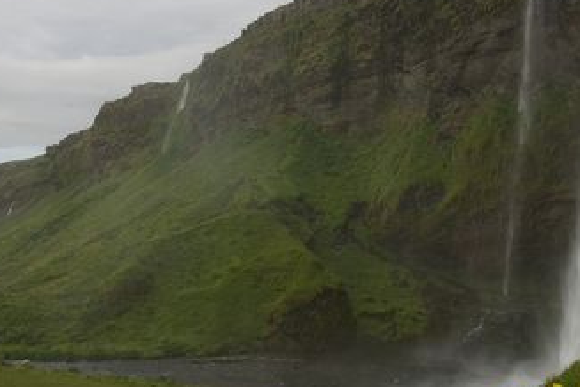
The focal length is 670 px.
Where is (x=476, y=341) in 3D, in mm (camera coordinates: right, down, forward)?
(20915, 16542, 73869)

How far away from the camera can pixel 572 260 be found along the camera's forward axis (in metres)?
64.1

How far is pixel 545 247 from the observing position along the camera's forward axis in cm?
7484

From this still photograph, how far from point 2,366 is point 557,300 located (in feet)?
185

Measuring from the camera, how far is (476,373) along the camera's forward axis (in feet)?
217

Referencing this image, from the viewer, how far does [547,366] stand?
63.2 m

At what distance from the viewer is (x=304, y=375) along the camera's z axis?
219 feet

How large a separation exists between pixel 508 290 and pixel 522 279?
2098mm

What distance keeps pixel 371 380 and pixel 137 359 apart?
27331 mm

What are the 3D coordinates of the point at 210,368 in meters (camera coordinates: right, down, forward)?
(-7.83, 17.84, 71.55)

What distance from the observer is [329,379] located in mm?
64840

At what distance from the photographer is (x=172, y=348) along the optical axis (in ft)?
261

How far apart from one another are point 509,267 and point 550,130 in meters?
16.8

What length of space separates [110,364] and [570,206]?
52521mm

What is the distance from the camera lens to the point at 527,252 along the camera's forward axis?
249ft

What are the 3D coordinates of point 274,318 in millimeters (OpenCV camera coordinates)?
(-1562, 14718, 81250)

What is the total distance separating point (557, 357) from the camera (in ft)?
205

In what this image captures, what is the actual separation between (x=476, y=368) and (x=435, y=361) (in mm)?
4933
